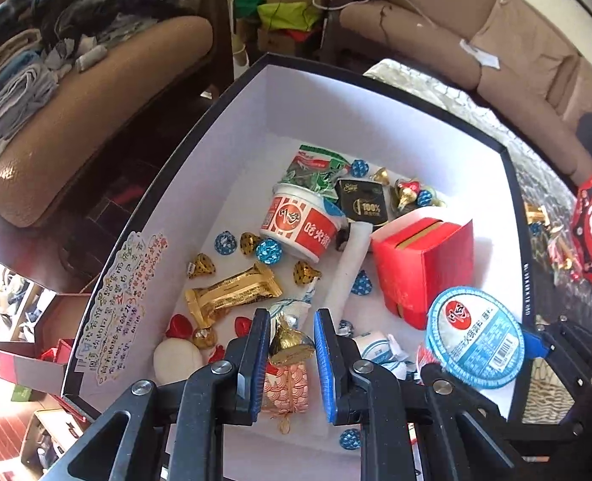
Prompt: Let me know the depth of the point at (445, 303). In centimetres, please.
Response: The point at (445, 303) appears at a camera distance of 13.9 cm.

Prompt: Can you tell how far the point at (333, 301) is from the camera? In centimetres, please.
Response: The depth at the point at (333, 301) is 22.1 cm.

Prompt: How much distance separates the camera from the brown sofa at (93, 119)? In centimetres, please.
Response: In camera coordinates, the brown sofa at (93, 119) has a depth of 37.4 cm.

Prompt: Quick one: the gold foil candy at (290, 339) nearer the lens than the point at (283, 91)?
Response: Yes

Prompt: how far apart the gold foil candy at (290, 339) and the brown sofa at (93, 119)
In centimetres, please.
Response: A straight line from the gold foil candy at (290, 339) to the brown sofa at (93, 119) would be 57.0 cm long.

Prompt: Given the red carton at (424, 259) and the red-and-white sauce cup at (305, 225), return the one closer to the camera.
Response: Comparing the red carton at (424, 259) and the red-and-white sauce cup at (305, 225), the smaller distance from the camera belongs to the red carton.

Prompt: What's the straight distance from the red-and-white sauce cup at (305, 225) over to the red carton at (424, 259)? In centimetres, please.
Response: The red-and-white sauce cup at (305, 225) and the red carton at (424, 259) sit about 9.4 cm from each other.

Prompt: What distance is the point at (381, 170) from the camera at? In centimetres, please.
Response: Seen from the camera, the point at (381, 170) lies at a depth of 29.5 cm.

